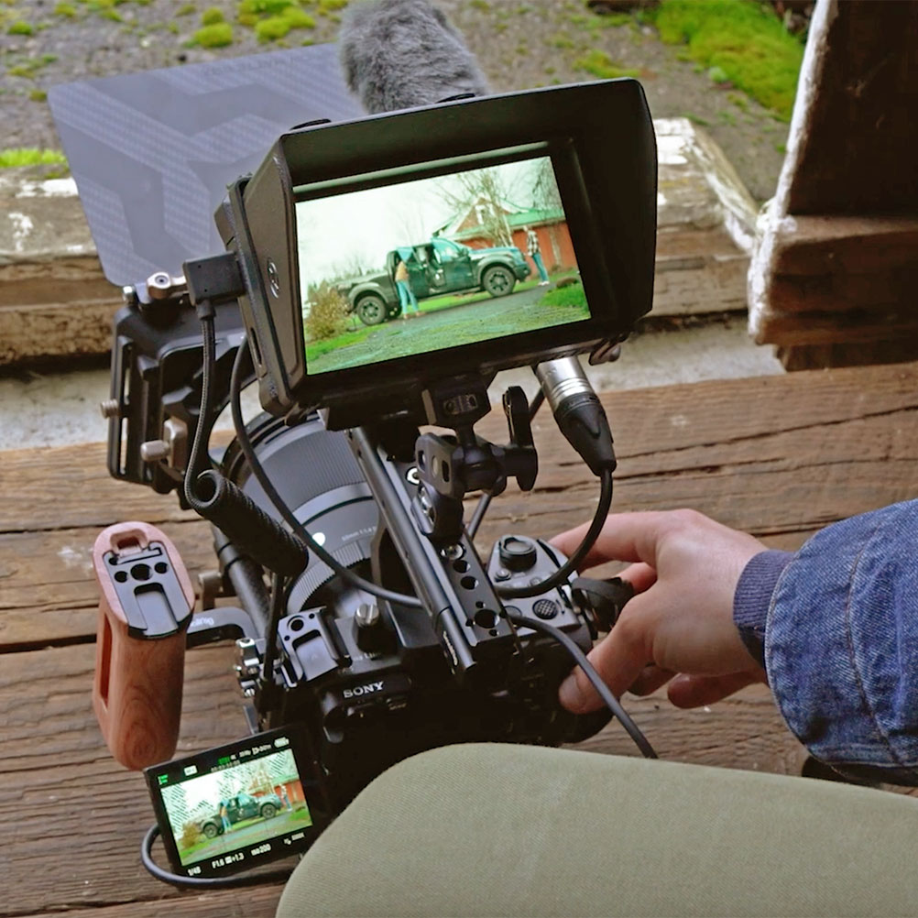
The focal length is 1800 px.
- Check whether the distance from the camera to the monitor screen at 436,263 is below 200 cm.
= Yes
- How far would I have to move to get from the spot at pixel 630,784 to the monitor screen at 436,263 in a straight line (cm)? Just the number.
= 21.7
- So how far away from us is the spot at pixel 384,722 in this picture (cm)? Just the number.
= 80.1
